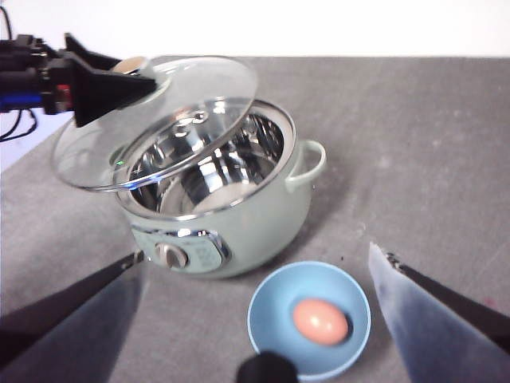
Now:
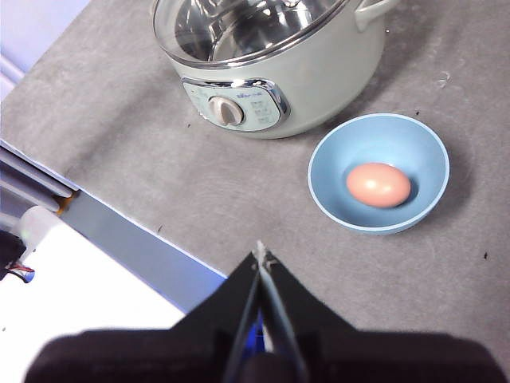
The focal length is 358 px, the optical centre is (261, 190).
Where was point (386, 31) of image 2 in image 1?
[313, 187]
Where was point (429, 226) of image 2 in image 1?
[360, 368]
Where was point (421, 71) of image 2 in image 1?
[342, 221]
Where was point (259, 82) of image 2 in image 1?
[203, 233]
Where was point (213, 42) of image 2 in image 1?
[161, 190]
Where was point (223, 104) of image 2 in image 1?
[169, 251]
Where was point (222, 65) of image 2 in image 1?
[171, 218]
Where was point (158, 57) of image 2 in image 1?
[107, 196]
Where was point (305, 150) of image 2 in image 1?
[246, 290]
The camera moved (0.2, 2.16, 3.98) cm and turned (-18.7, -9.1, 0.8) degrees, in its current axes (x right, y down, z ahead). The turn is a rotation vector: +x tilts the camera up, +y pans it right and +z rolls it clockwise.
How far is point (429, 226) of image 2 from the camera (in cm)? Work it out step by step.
In image 1: (360, 368)
Lens distortion: small
Without the rotation = (360, 368) rotated by (18.7, 9.1, -0.8) degrees = (413, 243)
Parallax in y = 243 - 226 = 17 px
Pixels from centre = 243 - 190 = 53 px
Depth = (focal length * move down - pixels from centre * move ahead) / parallax = (358 * 2.16 - 53 * 3.98) / 17 = (773.28 - 210.94) / 17 = 562.34 / 17 = 33.1 cm
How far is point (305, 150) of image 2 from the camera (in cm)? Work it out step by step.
In image 1: (246, 290)
Lens distortion: small
Without the rotation = (246, 290) rotated by (18.7, 9.1, -0.8) degrees = (304, 170)
Parallax in y = 170 - 150 = 20 px
Pixels from centre = 170 - 190 = -20 px
Depth = (focal length * move down - pixels from centre * move ahead) / parallax = (358 * 2.16 - (-20) * 3.98) / 20 = (773.28 - (-79.6)) / 20 = 852.88 / 20 = 42.6 cm
